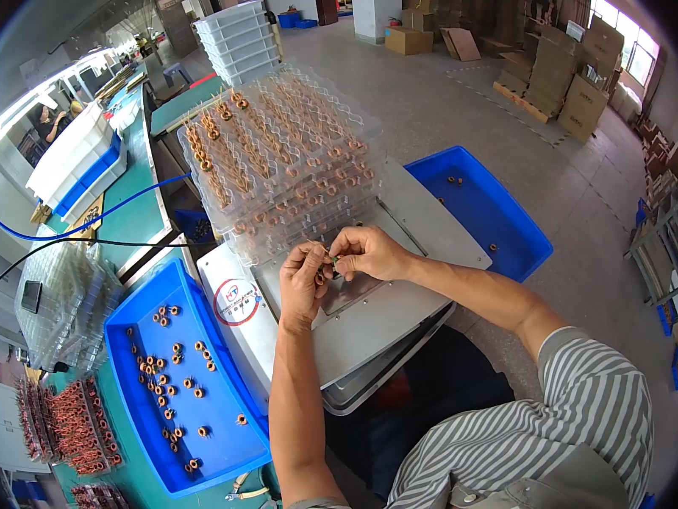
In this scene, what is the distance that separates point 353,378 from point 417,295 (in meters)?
0.241

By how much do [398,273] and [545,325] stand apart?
24.1 centimetres

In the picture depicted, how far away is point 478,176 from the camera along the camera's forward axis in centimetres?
67.2

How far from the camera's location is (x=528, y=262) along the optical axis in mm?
546

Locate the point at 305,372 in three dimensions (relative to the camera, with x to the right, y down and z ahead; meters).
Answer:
(-0.050, 0.173, 0.355)

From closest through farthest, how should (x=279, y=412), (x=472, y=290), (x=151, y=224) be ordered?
1. (x=279, y=412)
2. (x=472, y=290)
3. (x=151, y=224)

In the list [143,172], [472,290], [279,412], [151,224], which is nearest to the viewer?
[279,412]

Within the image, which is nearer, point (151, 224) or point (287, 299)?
point (287, 299)

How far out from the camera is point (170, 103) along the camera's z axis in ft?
3.544

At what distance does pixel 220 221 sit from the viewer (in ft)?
1.199

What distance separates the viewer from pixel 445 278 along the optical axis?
0.359m

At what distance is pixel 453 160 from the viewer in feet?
2.374

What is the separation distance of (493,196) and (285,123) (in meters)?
0.585

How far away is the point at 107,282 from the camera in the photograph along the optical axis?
0.482 meters

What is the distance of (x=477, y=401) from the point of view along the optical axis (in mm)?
433

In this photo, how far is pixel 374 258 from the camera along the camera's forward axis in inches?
14.43

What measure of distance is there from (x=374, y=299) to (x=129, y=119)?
1.719m

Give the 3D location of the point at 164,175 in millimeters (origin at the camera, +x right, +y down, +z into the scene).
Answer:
(-603, -284, 730)

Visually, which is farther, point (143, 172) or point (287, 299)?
point (143, 172)

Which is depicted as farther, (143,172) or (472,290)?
(143,172)

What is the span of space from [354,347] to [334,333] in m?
0.041

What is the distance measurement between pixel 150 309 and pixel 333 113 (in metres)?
0.566

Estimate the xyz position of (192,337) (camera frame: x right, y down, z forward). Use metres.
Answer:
(-0.304, 0.168, 0.457)
